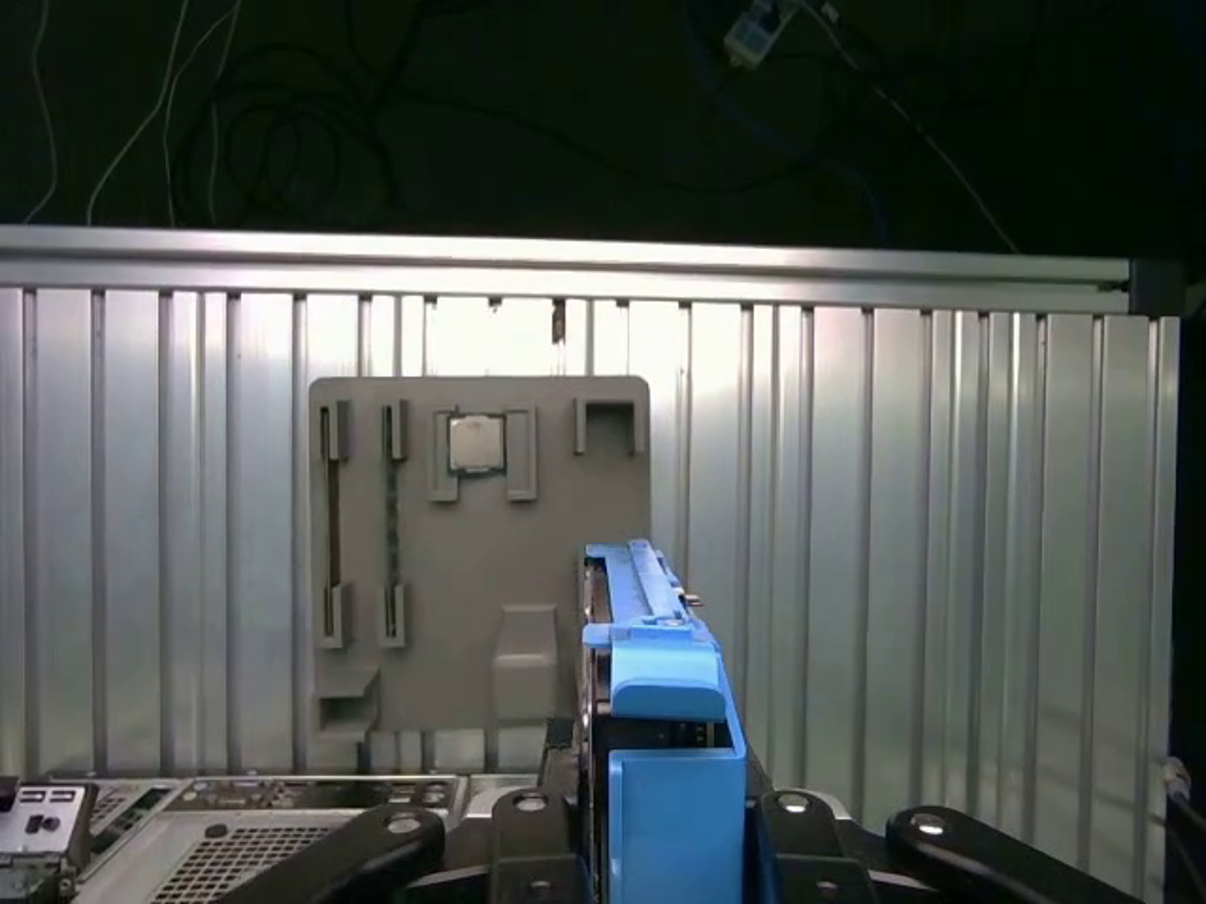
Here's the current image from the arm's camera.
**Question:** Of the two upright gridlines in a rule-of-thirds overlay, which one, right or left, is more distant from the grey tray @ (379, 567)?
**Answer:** Right

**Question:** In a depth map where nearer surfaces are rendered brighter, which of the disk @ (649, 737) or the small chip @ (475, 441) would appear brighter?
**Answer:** The disk

